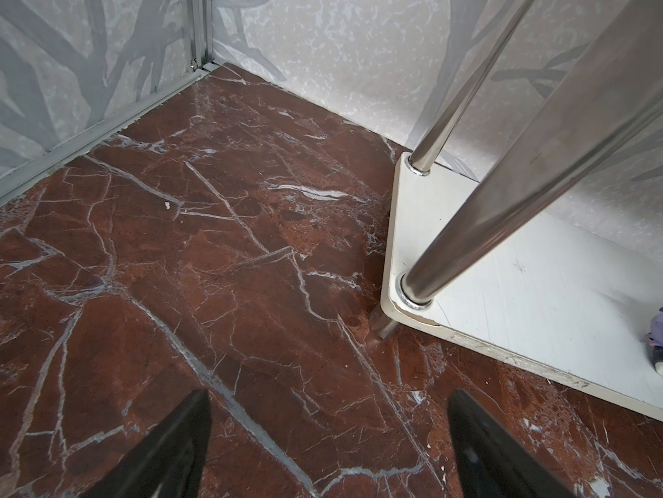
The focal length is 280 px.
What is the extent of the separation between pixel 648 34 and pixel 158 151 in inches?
14.16

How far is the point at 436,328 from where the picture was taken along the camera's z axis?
0.21 m

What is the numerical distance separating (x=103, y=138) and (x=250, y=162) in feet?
0.48

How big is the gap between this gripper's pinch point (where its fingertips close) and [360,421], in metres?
0.14

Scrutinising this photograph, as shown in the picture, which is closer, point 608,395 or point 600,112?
point 600,112

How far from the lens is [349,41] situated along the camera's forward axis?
419mm

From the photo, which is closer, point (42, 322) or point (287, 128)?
point (42, 322)

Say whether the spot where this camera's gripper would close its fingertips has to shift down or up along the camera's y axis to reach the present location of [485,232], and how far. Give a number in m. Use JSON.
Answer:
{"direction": "up", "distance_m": 0.058}

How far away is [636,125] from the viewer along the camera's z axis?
0.303 feet

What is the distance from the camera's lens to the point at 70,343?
0.611ft

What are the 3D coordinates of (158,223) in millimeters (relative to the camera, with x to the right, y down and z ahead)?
(-158, -22, 254)

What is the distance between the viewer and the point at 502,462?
0.215 ft

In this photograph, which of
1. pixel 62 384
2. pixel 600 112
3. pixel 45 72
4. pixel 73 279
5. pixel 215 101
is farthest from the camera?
pixel 215 101

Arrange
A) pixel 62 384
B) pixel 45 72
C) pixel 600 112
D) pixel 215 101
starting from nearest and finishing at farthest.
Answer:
pixel 600 112 < pixel 62 384 < pixel 45 72 < pixel 215 101

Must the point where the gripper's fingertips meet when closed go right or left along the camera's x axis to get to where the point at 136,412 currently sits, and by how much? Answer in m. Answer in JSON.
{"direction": "left", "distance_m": 0.123}

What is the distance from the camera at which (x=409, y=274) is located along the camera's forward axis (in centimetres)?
20.3

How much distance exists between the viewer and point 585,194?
0.47 metres

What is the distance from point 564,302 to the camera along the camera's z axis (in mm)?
258

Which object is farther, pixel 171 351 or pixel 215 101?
pixel 215 101

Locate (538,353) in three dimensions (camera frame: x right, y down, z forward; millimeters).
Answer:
(159, 75, 214)

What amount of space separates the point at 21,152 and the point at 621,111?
0.47 m

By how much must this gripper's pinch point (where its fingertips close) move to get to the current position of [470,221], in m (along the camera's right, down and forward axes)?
(0.075, -0.064, 0.055)

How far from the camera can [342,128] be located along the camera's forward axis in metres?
0.44

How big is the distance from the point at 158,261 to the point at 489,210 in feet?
0.81

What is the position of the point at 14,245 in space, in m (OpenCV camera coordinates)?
(-0.239, -0.003, 0.209)

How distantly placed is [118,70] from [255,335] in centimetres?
38.5

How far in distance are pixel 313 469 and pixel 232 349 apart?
0.10 metres
